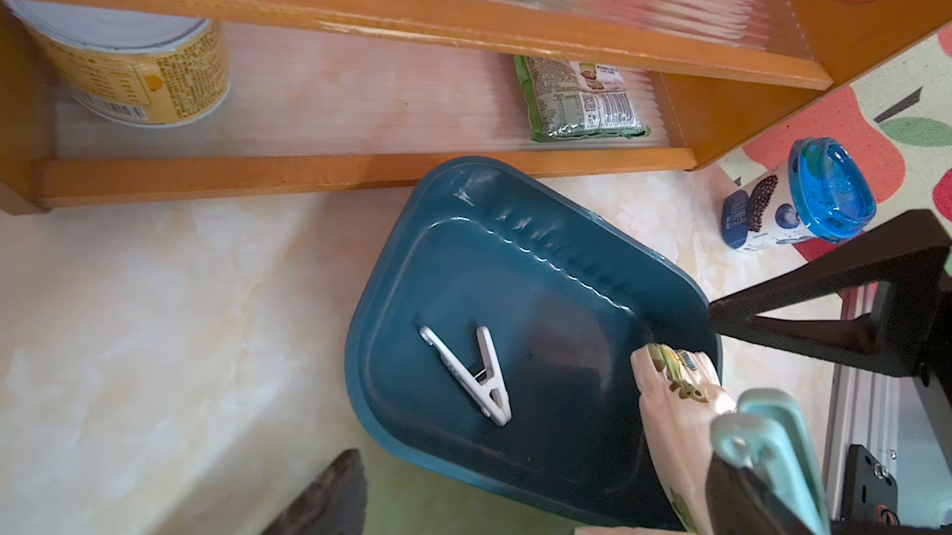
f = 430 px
The gap from the gripper tips to the blue tray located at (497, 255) is around 23.2 centimeters.
